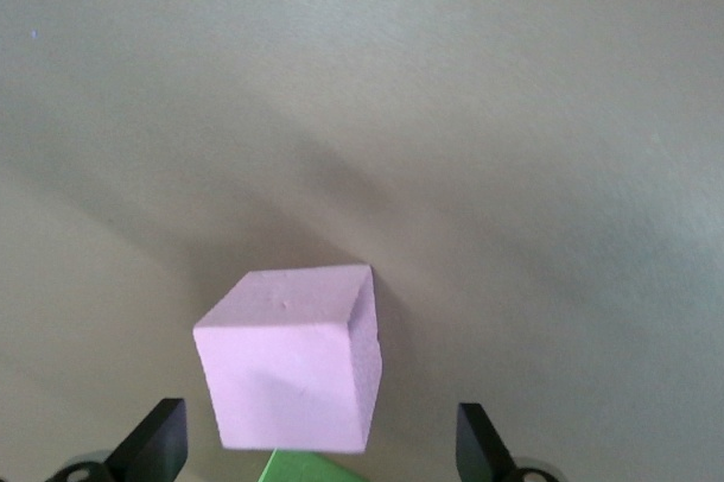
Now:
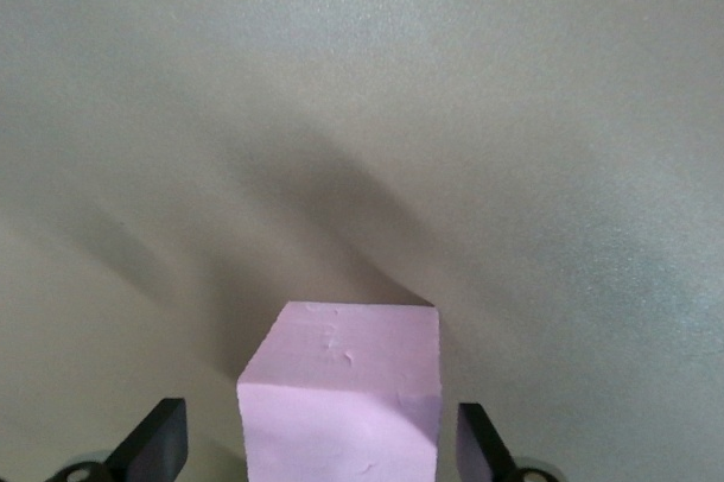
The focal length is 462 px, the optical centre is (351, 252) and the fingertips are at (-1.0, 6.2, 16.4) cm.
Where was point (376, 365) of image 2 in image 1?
[304, 307]
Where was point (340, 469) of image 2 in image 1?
[282, 394]
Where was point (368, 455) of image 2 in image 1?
[301, 379]
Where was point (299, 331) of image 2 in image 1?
[251, 291]
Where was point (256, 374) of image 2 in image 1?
[209, 321]
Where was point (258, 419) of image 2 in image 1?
[212, 357]
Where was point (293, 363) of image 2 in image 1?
[239, 312]
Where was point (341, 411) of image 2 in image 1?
[274, 344]
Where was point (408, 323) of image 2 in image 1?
[341, 277]
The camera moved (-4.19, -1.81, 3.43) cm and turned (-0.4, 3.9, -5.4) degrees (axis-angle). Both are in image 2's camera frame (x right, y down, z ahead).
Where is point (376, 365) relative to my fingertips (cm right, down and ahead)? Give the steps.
Match in image 1: (304, 307)
Lens distortion: small
Corrected for the turn = (304, 307) rotated by (0.4, -3.9, 5.4) degrees = (267, 298)
Disparity in x = 267 − 376 = -109 px
Pixels from centre = 267 − 351 = -84 px
Depth = (focal length × move right − pixels from centre × move ahead) ÷ disparity = (462 × (-4.19) − (-84) × 3.43) ÷ (-109) = (-1935.78 − (-288.12)) ÷ (-109) = -1647.66 ÷ (-109) = 15.1 cm
Right of the camera = (x − centre x) × depth ÷ focal length = (376 − 351) × 15.1 ÷ 462 = 0.8 cm
Down from the camera = (y − centre y) × depth ÷ focal length = (365 − 252) × 15.1 ÷ 462 = 3.7 cm
Offset = (right, down, depth) − fingertips = (0.8, 3.7, 15.1) − (-1.0, 6.2, 16.4) = (1.8, -2.5, -1.3) cm
If I closed now, would that point be between the fingertips? no
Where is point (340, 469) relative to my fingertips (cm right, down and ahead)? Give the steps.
Match in image 1: (282, 394)
Lens distortion: small
Corrected for the turn = (282, 394) rotated by (0.4, -3.9, 5.4) degrees = (237, 384)
Disparity in x = 237 − 340 = -103 px
Pixels from centre = 237 − 351 = -114 px
Depth = (focal length × move right − pixels from centre × move ahead) ÷ disparity = (462 × (-4.19) − (-114) × 3.43) ÷ (-103) = (-1935.78 − (-391.02)) ÷ (-103) = -1544.76 ÷ (-103) = 15.0 cm
Right of the camera = (x − centre x) × depth ÷ focal length = (340 − 351) × 15.0 ÷ 462 = -0.4 cm
Down from the camera = (y − centre y) × depth ÷ focal length = (469 − 252) × 15.0 ÷ 462 = 7.0 cm
Offset = (right, down, depth) − fingertips = (-0.4, 7.0, 15.0) − (-1.0, 6.2, 16.4) = (0.6, 0.8, -1.4) cm
If I closed now, would that point be between the fingertips? yes
